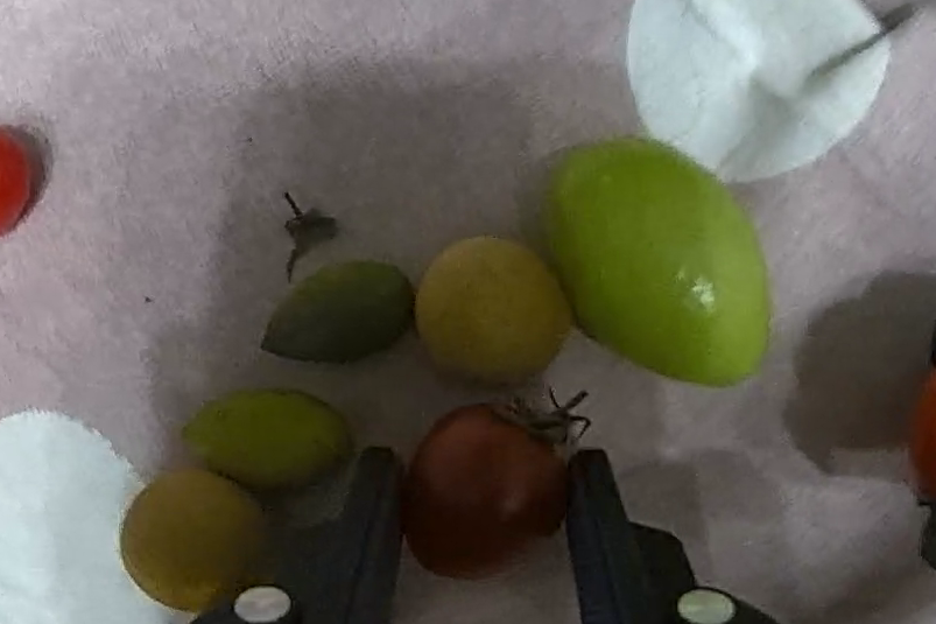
If the yellow-green fruit near (188, 540) were slid to the large green mango, which way would it move in the image, down or up? Answer in JSON.
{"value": "up"}

Where the small pointed green fruit near (336, 309) is the reference, is the yellow-green fruit near (188, 540) right or left of it in the photo? Answer in JSON.
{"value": "left"}

which direction does the yellow-green fruit near (188, 540) need to be dragged to reach the large green mango, right or left? Answer in JSON.
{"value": "right"}

Going by the photo, to move the yellow round fruit near (491, 309) to where the yellow-green fruit near (188, 540) is, would you go right or left? Answer in JSON.
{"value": "left"}

Relative to the yellow-green fruit near (188, 540), which way is the dark red tomato near (485, 505) in the photo: right or left? Answer in JSON.
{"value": "right"}

Would the robot find the yellow round fruit near (491, 309) narrow enough for its fingers, which open to 10 millimeters? Answer in JSON.
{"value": false}

